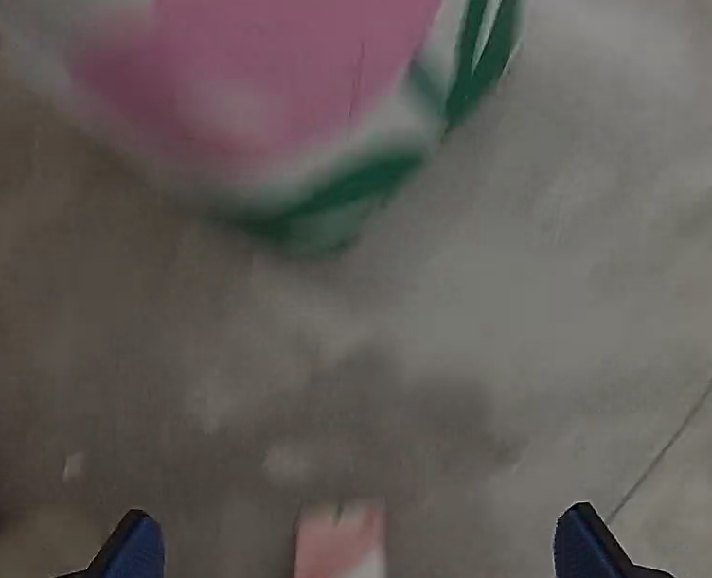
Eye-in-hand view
Looking through the camera, the spot at (527, 12) is about 325 millimeters away.
Of the spot at (191, 68) and the spot at (610, 39), nearest the camera position is the spot at (191, 68).
Of the spot at (434, 344) and the spot at (38, 108), the one farther from the camera is the spot at (38, 108).
The spot at (223, 442) lies at roughly 306 millimeters from the camera.
Relative to the camera, the spot at (379, 521) sits at a depth of 281 millimeters.
A string stretched from the spot at (610, 39) to the spot at (434, 344) would measure 220 millimeters.
The spot at (38, 108) lies at a distance from the spot at (191, 68) of about 307 millimeters.
Between the spot at (223, 442) and the spot at (379, 521), the distance is 95 millimeters.
